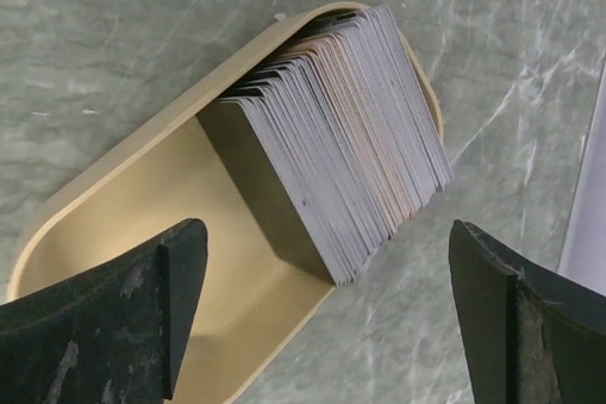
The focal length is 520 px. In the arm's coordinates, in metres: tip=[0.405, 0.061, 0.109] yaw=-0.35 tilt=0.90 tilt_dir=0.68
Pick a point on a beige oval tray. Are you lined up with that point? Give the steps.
Beige oval tray: at (187, 169)
Going straight down, the gripper lands at: (210, 182)
Offset right in the image: about -0.010 m
Offset up in the image: about 0.007 m
Image right, in the arm's axes = (cos(yaw), sin(yaw)) = (cos(-0.35), sin(-0.35)) = (0.939, -0.343)
Image up, in the arm's axes = (-sin(yaw), cos(yaw)) = (0.343, 0.939)
Move = offset right * image right + offset up * image up = -0.010 * (0.939, -0.343) + 0.007 * (0.343, 0.939) = (-0.007, 0.010) m
New position = tip + move = (0.405, 0.061) + (-0.007, 0.010) = (0.398, 0.071) m
Distance to move = sqrt((-0.007)^2 + 0.010^2) = 0.012 m
Lined up (within 0.02 m)? 0.012 < 0.02, so yes
